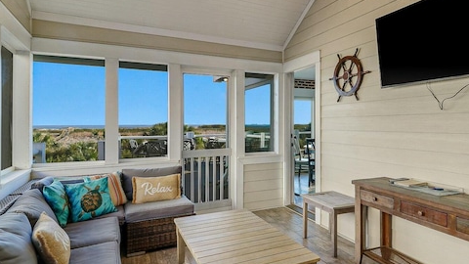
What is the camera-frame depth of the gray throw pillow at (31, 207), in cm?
230.9
